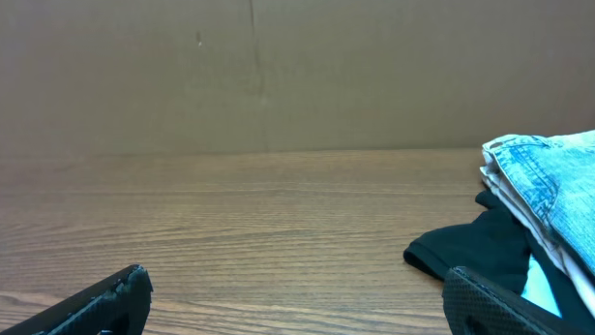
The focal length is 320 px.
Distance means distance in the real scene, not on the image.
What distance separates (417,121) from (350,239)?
0.318 meters

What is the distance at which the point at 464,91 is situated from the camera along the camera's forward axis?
1.854 feet

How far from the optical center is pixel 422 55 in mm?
540

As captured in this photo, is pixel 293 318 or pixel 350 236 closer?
pixel 293 318

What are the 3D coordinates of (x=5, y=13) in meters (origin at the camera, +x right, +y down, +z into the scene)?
(-0.522, -0.276, 0.556)

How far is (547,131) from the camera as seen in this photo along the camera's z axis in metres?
0.590

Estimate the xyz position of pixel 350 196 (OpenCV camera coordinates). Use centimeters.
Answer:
(8.1, 4.4, 48.0)

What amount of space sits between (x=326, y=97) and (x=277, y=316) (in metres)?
0.405

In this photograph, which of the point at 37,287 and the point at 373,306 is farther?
the point at 37,287

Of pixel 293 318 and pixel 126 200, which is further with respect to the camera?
pixel 126 200

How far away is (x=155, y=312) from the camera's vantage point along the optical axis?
30.8 centimetres

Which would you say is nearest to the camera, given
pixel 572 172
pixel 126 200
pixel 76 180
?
pixel 572 172

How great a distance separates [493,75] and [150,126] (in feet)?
2.168

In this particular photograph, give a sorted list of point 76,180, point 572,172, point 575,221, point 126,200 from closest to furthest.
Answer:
point 575,221 < point 572,172 < point 126,200 < point 76,180

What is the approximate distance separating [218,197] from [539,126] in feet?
1.971

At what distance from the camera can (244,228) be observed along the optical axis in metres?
0.424

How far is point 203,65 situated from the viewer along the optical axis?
573 mm

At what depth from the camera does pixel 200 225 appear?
43.7 cm

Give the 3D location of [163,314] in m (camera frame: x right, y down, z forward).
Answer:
(-0.133, 0.144, 0.306)

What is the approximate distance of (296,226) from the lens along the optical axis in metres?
0.421

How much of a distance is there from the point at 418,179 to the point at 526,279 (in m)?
0.237

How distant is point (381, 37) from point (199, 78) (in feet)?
1.098

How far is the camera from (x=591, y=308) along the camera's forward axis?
9.41 inches
